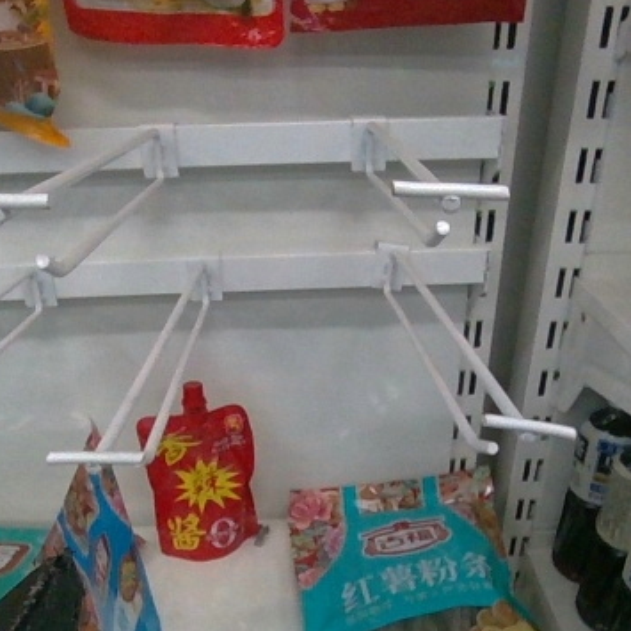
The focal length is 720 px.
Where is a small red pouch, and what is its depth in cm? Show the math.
Location: (201, 470)
Edge pixels: (148, 474), (252, 467)
Size in pixels = sqrt((252 - 148)**2 + (474 - 467)**2) = 104 px
Actual size ~ 9.3 cm
Distance from the camera = focal length * actual size / size in pixels = 720 * 9.3 / 104 = 64.4 cm
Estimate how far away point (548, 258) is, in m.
0.615
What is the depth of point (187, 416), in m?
0.603
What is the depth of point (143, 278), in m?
0.557
